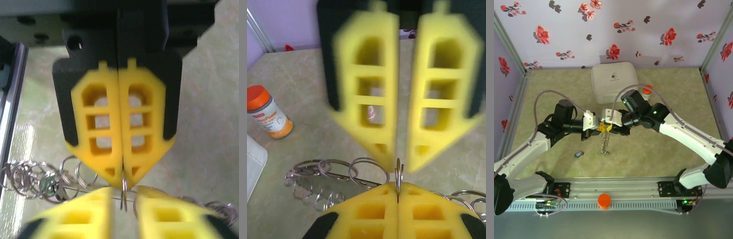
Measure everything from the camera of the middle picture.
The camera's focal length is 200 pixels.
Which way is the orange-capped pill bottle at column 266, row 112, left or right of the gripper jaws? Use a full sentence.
The orange-capped pill bottle at column 266, row 112 lies to the gripper's left.
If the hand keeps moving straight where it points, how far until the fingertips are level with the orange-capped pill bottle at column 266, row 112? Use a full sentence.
The forward offset of the orange-capped pill bottle at column 266, row 112 from the gripper's fingertips along the gripper's pointing direction is 25.2 cm.
